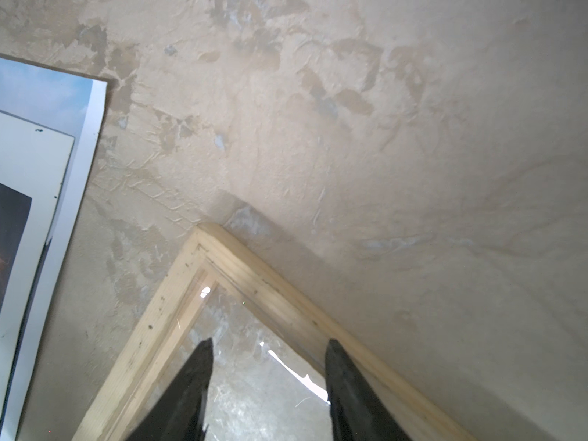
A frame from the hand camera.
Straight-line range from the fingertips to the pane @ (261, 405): 50 millimeters.
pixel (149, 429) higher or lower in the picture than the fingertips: Lower.
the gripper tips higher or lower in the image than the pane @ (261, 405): Higher.
